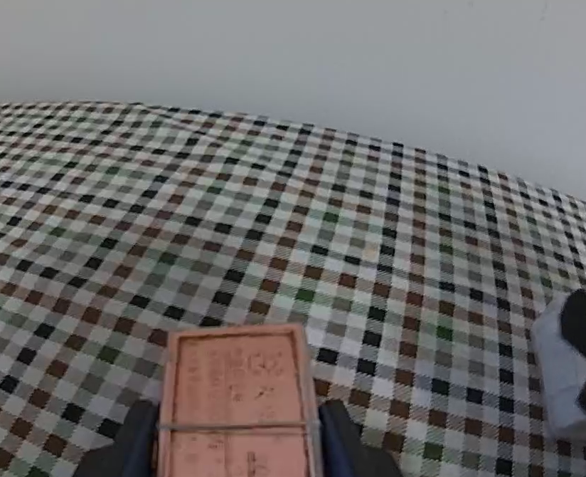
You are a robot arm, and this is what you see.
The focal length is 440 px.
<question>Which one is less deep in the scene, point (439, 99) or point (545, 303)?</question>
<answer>Point (545, 303)</answer>
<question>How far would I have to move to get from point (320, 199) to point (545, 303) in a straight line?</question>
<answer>127 millimetres</answer>
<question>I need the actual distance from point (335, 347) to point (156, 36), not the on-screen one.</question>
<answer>236 millimetres</answer>
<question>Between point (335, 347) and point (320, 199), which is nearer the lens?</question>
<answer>Point (335, 347)</answer>
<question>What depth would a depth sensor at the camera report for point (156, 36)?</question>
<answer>268 millimetres</answer>
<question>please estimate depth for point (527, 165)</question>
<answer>275 millimetres</answer>
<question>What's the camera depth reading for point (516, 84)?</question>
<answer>248 millimetres</answer>
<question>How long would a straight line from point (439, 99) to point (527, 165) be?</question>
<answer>78 millimetres</answer>
